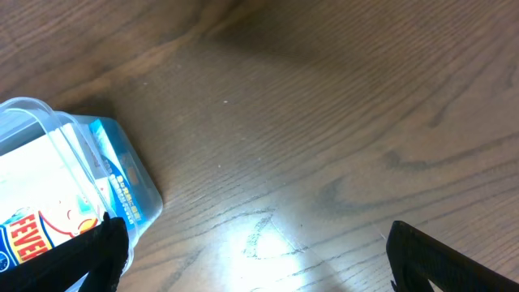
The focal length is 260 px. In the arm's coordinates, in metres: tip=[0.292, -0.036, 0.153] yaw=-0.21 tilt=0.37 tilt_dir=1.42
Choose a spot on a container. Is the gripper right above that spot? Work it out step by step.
Container: at (82, 171)
Where the gripper would land: (261, 169)
Error right in the image ≈ -0.140 m
Error up in the image ≈ 0.006 m
Image right, in the arm's axes = (cos(yaw), sin(yaw)) = (cos(-0.21), sin(-0.21)) = (0.978, -0.208)
Image up, in the arm's axes = (-sin(yaw), cos(yaw)) = (0.208, 0.978)
Move = error right * image right + error up * image up = -0.140 * (0.978, -0.208) + 0.006 * (0.208, 0.978) = (-0.136, 0.035) m
New position = tip + move = (0.292, -0.036) + (-0.136, 0.035) = (0.156, -0.001) m
Distance to move = sqrt((-0.136)^2 + 0.035^2) = 0.140 m
Lined up (within 0.02 m)? 0.140 >= 0.02, so no
